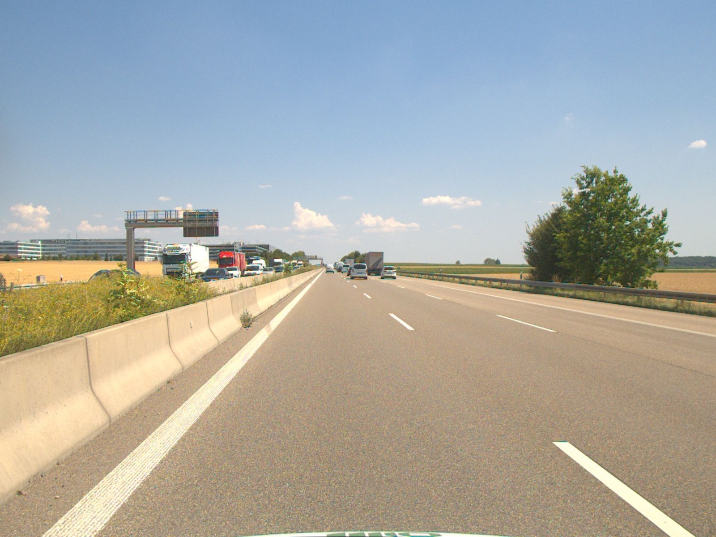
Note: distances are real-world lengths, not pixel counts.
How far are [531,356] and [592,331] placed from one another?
6.08 meters

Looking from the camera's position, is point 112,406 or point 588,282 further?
point 588,282

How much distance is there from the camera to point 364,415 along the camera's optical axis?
24.8 ft

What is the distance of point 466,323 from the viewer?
19.9 meters

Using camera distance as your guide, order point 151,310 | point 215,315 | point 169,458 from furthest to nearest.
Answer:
point 215,315 > point 151,310 > point 169,458

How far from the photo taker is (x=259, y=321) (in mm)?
19749

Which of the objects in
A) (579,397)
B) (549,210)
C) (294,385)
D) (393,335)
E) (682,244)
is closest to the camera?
(579,397)

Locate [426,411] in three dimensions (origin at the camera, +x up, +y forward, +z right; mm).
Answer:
(-1458, 7721, 727)

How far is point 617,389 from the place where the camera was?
949 cm

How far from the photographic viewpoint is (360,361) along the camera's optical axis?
1162cm

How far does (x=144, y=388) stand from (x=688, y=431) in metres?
5.74

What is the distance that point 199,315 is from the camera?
1283cm

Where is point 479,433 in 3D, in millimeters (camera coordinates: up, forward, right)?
(-1488, 6879, 1151)

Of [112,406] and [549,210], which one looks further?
[549,210]

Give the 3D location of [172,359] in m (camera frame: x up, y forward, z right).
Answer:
(-1.20, 9.92, -2.56)

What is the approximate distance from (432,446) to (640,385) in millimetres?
4710

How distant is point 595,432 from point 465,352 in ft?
20.4

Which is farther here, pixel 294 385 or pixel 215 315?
pixel 215 315

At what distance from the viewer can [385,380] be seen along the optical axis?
981cm

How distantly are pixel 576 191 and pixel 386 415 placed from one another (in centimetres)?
4167

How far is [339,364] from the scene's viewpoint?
443 inches

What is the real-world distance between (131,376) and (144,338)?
877mm

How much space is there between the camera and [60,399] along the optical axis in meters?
5.99
